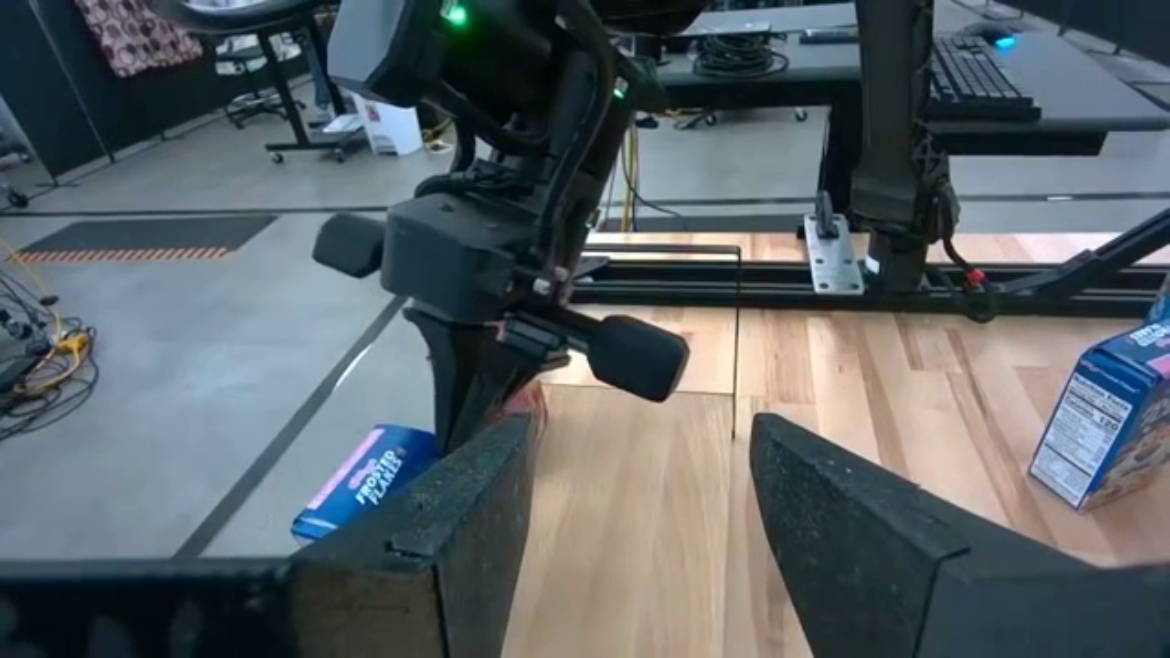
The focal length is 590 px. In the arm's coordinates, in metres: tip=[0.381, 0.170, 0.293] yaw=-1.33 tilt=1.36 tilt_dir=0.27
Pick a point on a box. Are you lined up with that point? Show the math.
Box: at (1103, 454)
Where the gripper would land, going straight down: below the image
Error right in the image ≈ 0.288 m
Error up in the image ≈ 0.197 m
Image right, in the arm's axes = (cos(yaw), sin(yaw)) = (cos(-1.33), sin(-1.33)) = (0.238, -0.971)
Image up, in the arm's axes = (-sin(yaw), cos(yaw)) = (0.971, 0.238)
Move = error right * image right + error up * image up = 0.288 * (0.238, -0.971) + 0.197 * (0.971, 0.238) = (0.260, -0.233) m
Goal = tip + move = (0.381, 0.170) + (0.260, -0.233) = (0.641, -0.063) m
Distance to move = sqrt(0.260^2 + (-0.233)^2) = 0.349 m
Lined up (within 0.02 m)? 0.349 >= 0.02, so no
